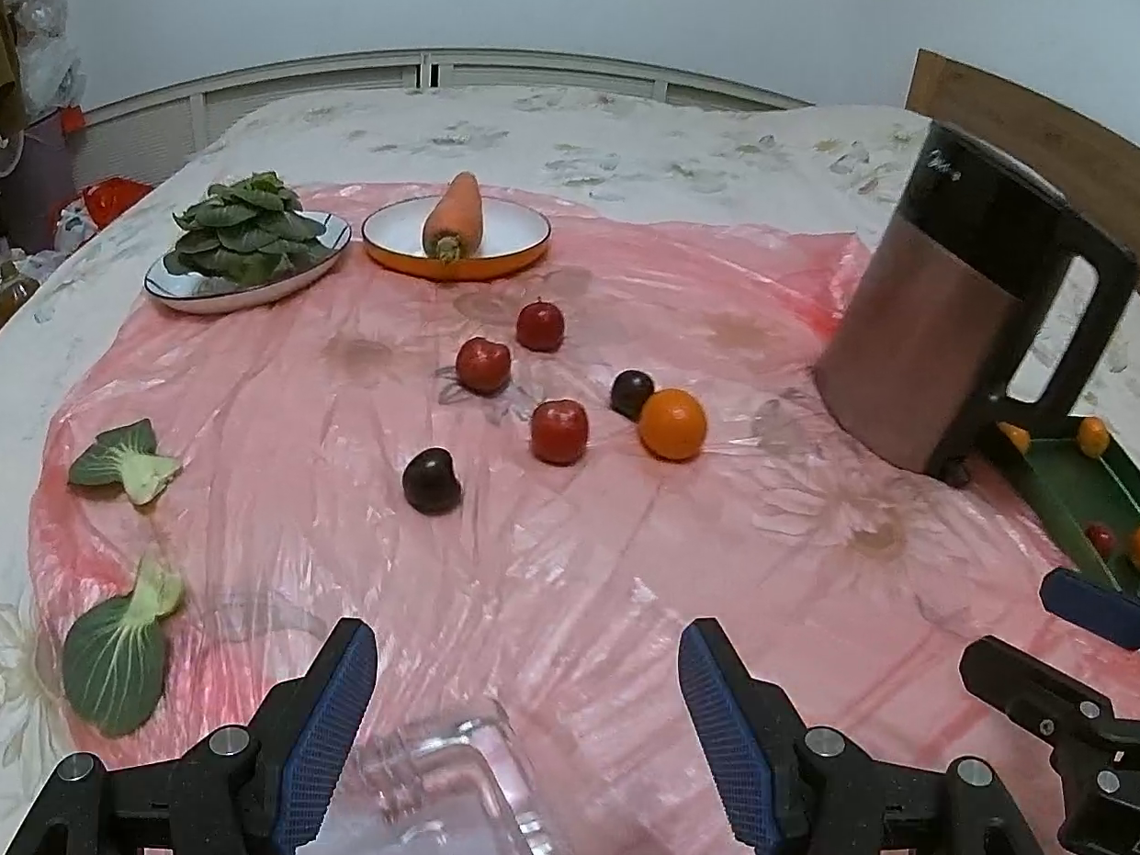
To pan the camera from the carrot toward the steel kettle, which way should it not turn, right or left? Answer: Left.
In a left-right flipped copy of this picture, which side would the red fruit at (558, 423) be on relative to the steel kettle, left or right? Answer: Right.
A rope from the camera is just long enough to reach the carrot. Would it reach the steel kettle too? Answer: Yes.
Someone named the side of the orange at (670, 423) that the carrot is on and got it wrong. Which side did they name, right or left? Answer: Right.
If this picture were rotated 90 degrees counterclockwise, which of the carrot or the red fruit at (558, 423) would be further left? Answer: The carrot.
